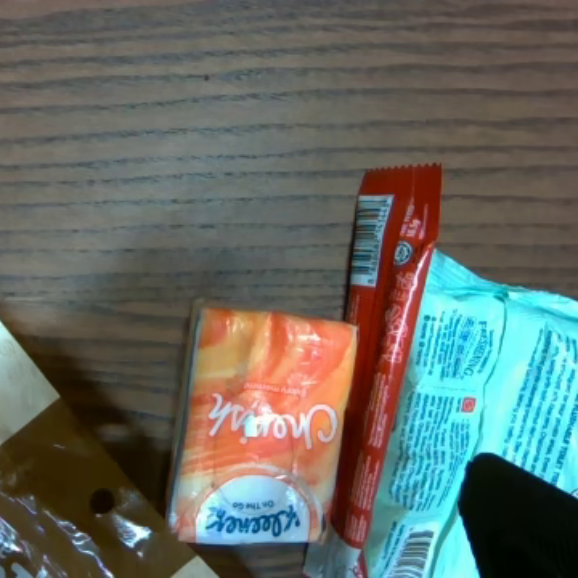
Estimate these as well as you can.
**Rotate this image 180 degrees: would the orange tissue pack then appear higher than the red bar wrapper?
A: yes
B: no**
A: yes

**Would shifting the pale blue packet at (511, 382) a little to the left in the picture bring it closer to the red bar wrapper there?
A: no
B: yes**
B: yes

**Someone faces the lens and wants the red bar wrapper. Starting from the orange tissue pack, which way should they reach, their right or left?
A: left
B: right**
A: left

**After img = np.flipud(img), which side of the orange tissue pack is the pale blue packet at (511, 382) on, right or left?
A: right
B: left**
A: right

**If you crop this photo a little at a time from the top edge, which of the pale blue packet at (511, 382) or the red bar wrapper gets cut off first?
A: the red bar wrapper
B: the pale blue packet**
A: the red bar wrapper

